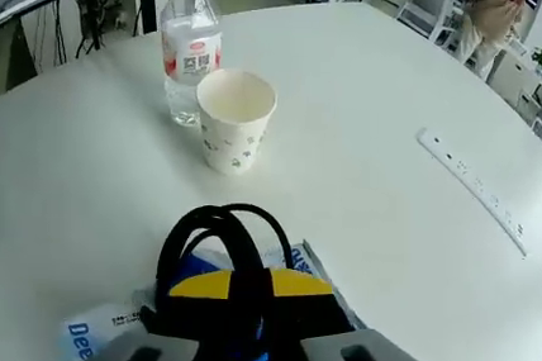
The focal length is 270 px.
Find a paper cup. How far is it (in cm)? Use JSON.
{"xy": [237, 100], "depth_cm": 23.2}
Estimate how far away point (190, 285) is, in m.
0.089
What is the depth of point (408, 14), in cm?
193.2
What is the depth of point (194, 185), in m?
0.251
